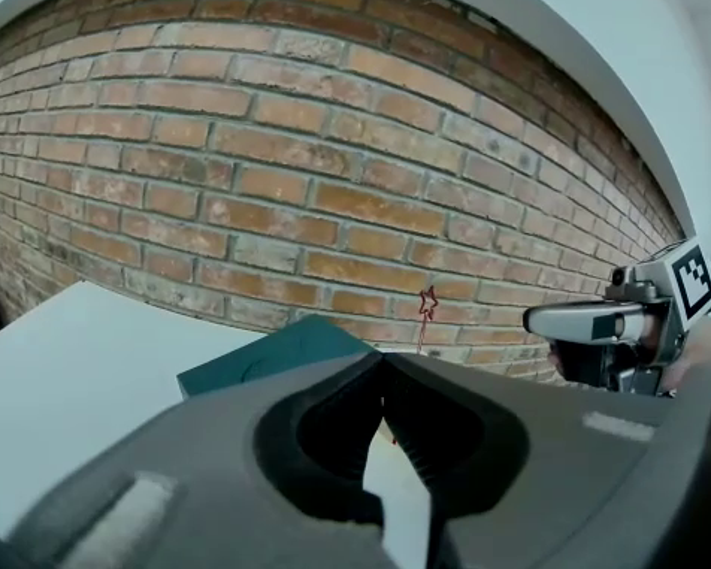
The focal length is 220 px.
Input: Ranking the spot at 453,53 and the spot at 475,323 by distance from the camera, which comes out farther?
Output: the spot at 475,323
Input: Can you tell if the spot at 171,280 is closer to the camera than the spot at 538,378? (yes/no)
Output: yes
Input: How far does the spot at 206,235 lie from the point of view of this shot, in millimeters?
Output: about 343mm
Input: Could you estimate how much farther the spot at 462,348 is from the camera than the spot at 374,135, in millimeters?
Output: about 209mm
Input: Estimate how far the spot at 462,348 lies from the spot at 206,235 in the physical scene. In millimeters, please.
Output: about 585mm
